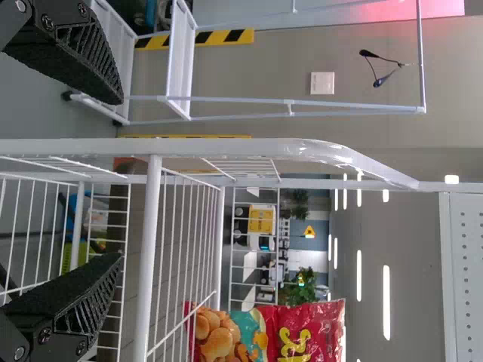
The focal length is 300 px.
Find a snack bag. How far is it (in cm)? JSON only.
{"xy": [277, 333], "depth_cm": 40.1}
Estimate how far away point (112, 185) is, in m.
0.559
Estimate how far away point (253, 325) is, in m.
0.398
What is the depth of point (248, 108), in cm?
159.9
